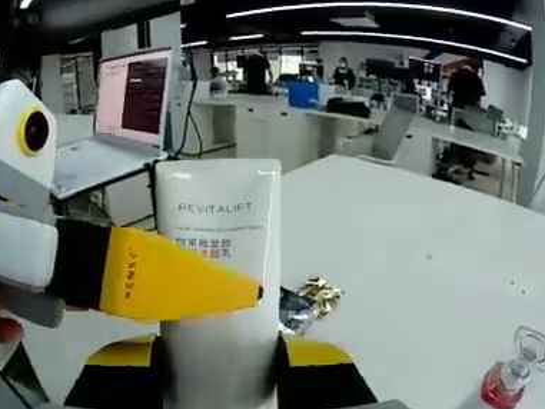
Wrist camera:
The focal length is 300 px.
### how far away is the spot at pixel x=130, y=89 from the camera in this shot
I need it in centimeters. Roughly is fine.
64 centimeters

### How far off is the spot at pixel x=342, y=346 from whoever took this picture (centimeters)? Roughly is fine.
35 centimeters

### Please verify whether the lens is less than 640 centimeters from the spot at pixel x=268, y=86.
Yes

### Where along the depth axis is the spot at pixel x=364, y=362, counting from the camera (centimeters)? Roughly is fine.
33 centimeters

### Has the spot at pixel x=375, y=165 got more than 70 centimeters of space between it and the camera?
Yes

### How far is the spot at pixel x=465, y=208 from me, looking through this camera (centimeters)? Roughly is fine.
78 centimeters

